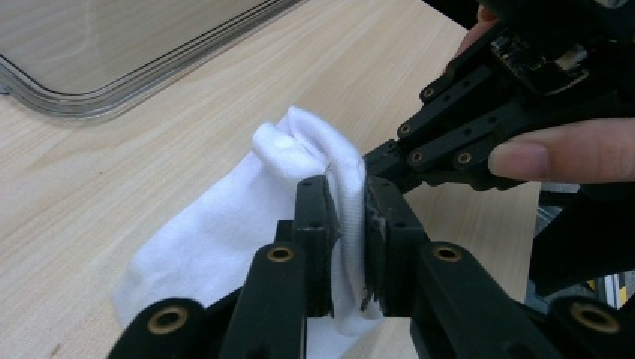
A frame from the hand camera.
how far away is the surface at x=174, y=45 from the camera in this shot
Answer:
214 mm.
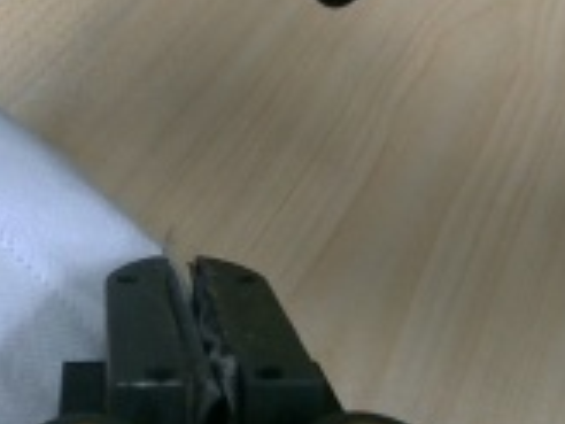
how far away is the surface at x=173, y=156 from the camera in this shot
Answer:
158 mm.
